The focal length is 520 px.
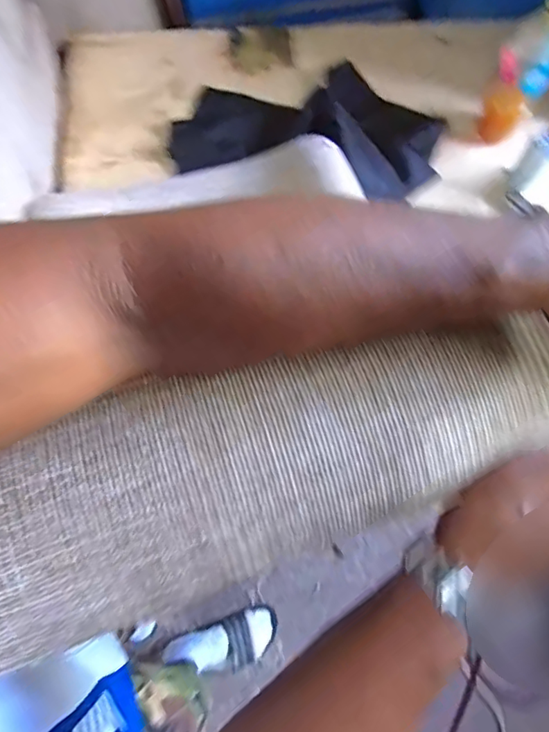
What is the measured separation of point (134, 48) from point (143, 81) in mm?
75

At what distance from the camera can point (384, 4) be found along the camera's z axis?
1.119 metres

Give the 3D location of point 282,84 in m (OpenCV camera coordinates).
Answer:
(0.017, -0.528, 0.967)

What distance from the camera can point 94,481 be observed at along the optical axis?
0.257m

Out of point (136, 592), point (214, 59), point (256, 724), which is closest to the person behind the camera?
point (136, 592)

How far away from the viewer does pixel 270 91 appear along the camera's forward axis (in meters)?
0.973

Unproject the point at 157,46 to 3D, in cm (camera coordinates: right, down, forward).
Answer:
(-22.0, -60.8, 99.8)

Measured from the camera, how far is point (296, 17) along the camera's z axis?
1119 millimetres

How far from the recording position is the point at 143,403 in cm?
26.9

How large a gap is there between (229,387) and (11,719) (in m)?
0.242

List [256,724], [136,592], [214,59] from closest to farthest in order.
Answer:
[136,592], [256,724], [214,59]

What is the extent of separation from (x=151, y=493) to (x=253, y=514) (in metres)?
0.050

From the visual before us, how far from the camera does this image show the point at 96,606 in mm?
256

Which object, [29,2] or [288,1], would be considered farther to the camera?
[288,1]

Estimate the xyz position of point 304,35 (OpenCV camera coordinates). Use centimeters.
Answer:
(6.1, -65.4, 101.5)

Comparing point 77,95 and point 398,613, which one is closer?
point 398,613

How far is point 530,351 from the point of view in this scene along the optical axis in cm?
27.8

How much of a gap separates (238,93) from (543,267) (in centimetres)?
90.6

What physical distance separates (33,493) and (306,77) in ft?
3.334

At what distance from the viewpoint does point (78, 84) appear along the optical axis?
983 mm

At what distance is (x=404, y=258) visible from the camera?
0.761ft

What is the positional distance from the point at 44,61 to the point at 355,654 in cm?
99.6
